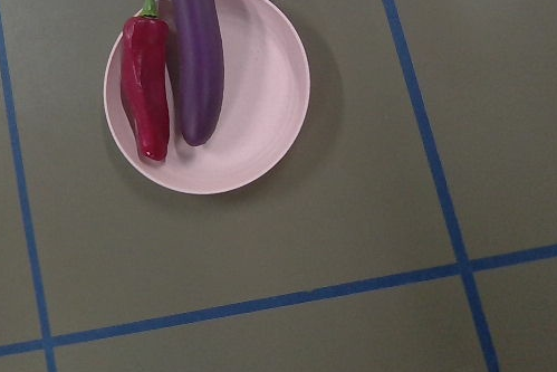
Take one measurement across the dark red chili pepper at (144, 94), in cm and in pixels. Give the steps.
True size ~ 14.1 cm
Edges: (143, 7), (145, 157)
Apparent size = sqrt((145 - 143)**2 + (157 - 7)**2) = 150 px
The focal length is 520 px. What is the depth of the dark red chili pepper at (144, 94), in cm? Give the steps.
Depth = focal length * true size / apparent size = 520 * 14.1 / 150 = 48.9 cm
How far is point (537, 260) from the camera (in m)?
0.430
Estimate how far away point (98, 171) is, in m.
0.526
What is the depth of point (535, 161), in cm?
43.8
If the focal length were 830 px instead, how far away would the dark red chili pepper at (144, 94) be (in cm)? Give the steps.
Depth = focal length * true size / apparent size = 830 * 14.1 / 150 = 78.0 cm
